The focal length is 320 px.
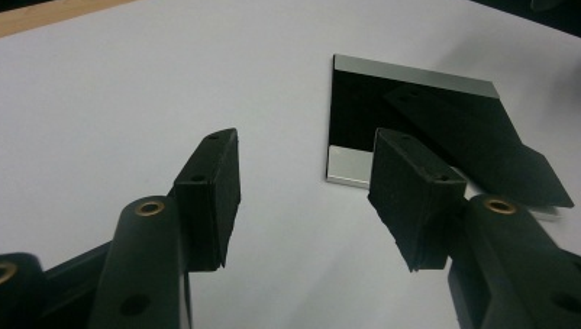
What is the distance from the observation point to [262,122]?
0.796 feet

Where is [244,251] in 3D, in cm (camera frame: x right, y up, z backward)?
(-2.5, -4.8, -17.1)

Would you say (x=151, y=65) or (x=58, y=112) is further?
(x=151, y=65)

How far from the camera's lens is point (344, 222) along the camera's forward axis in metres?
0.192

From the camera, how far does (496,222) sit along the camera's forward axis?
68 millimetres

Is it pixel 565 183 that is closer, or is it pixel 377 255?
pixel 377 255

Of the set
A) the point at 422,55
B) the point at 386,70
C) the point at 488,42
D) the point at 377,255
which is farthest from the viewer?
the point at 488,42

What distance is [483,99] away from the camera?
0.292 metres

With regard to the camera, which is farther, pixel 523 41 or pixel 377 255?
pixel 523 41

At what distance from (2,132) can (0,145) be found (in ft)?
0.042

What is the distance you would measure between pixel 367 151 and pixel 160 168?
5.71 inches

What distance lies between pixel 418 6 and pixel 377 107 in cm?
26.0

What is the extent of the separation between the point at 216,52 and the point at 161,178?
0.504ft

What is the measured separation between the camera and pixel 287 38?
331mm

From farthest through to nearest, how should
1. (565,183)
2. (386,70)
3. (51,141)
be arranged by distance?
(386,70), (565,183), (51,141)

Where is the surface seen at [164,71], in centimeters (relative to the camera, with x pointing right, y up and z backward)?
(-10.9, 8.0, -27.0)

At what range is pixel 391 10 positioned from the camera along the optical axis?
1.351ft

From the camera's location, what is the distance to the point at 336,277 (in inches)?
6.63

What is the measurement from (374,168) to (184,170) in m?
0.062

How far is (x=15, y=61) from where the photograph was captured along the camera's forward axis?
0.255m

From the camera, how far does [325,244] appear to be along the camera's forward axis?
180 millimetres

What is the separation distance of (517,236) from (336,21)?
1.176 feet

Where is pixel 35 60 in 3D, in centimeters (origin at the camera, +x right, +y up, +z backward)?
(-21.3, 8.7, -25.9)
